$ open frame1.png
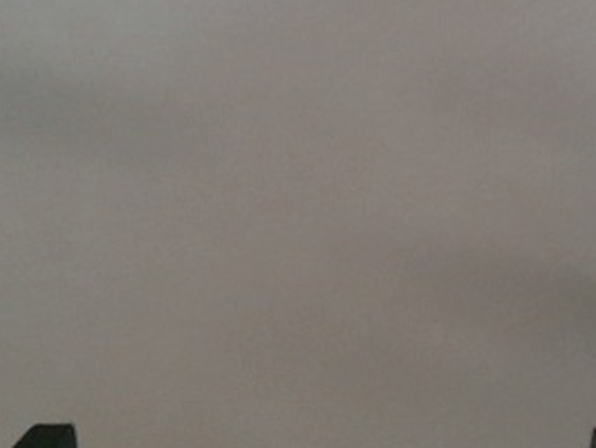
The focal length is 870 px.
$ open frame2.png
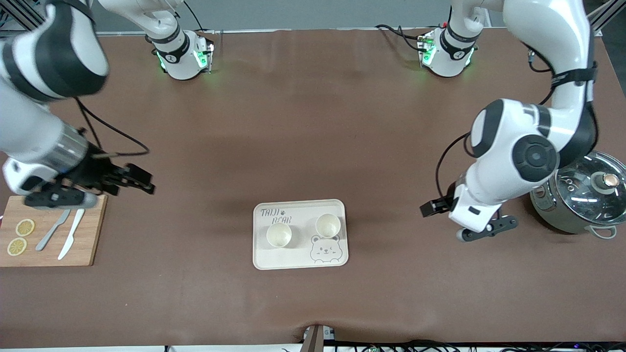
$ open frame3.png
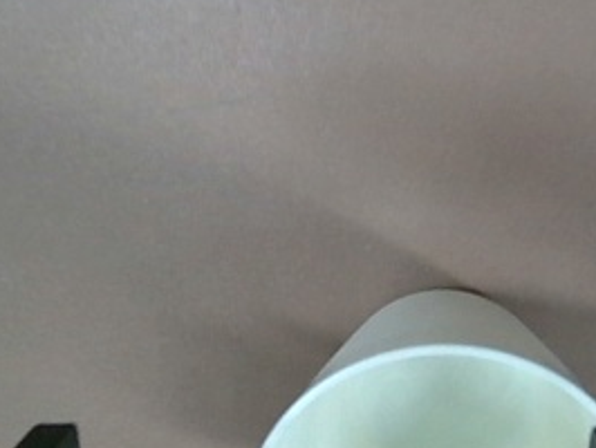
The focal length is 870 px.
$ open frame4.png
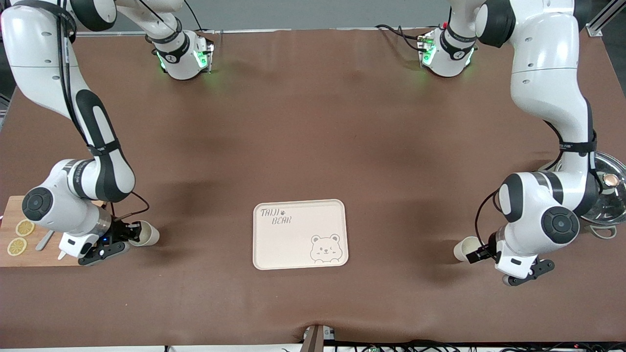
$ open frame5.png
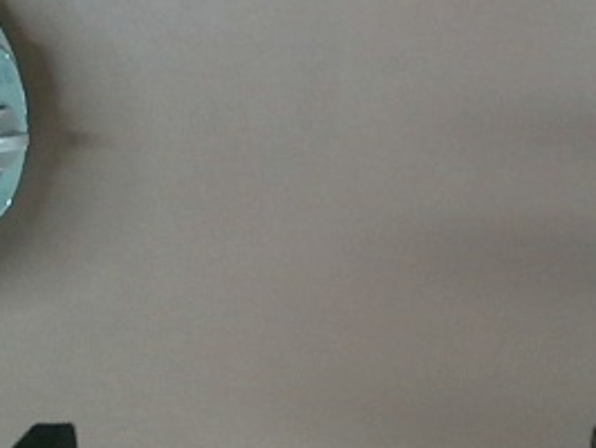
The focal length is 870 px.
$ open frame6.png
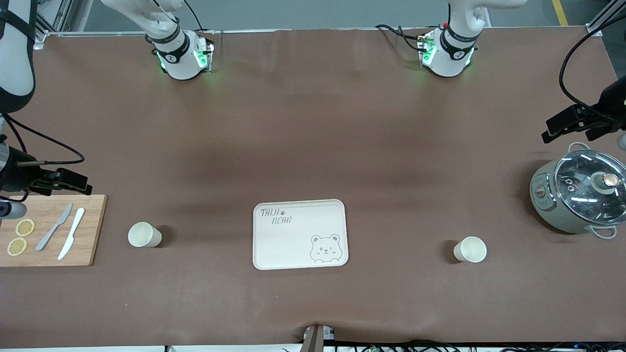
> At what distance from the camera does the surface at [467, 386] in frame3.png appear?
About 240 mm
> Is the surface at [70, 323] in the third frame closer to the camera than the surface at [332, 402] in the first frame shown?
Yep
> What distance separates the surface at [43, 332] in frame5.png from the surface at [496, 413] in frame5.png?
About 338 mm
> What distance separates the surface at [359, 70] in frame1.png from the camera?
About 384 mm
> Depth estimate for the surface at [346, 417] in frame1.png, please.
About 427 mm
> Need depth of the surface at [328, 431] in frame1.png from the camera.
About 430 mm
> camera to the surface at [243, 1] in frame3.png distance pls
About 234 mm
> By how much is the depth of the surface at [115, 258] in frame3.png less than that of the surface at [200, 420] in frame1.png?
182 mm
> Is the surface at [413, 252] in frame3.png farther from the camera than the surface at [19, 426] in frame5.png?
Nope
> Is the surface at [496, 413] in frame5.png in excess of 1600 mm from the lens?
Nope
